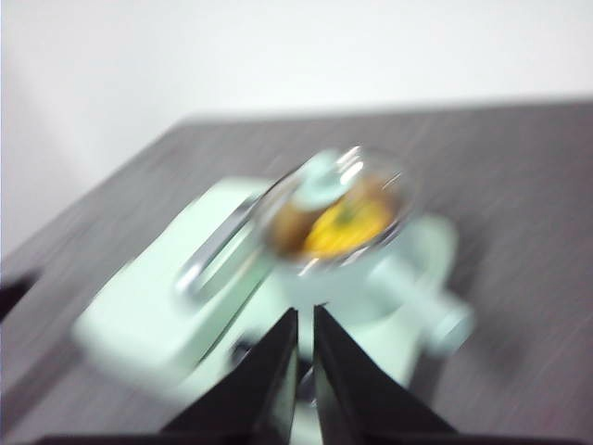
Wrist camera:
1. Depth of the yellow pumpkin at 347,225 from the viewer in mm? No need to be exact. Return JSON.
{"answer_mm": 418}
2. At what distance from the camera does the spot at 529,113 appear in mm? No need to be exact. Return JSON.
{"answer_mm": 664}
3. Estimate the real-world distance between the yellow pumpkin at 347,225 and the spot at 365,396. Give it in mm. No need to be exact. Return JSON.
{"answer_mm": 345}
4. The spot at 365,396 is how far from the camera in mm? No need to be exact. Return JSON.
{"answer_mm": 75}
5. Which sits closer to the camera, the spot at 329,71 or the spot at 532,146, in this frame? Return JSON.
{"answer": "spot at 532,146"}
6. What distance separates the spot at 335,59 from the camera in mm? No need to be exact. Return JSON.
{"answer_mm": 819}
7. Of the spot at 218,276 and the spot at 143,173, which sits deeper in the scene? Return JSON.
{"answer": "spot at 143,173"}
8. What's the length of the vector from the spot at 143,173 to the spot at 529,113 in mm? No need to be exact. Return JSON.
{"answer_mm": 757}
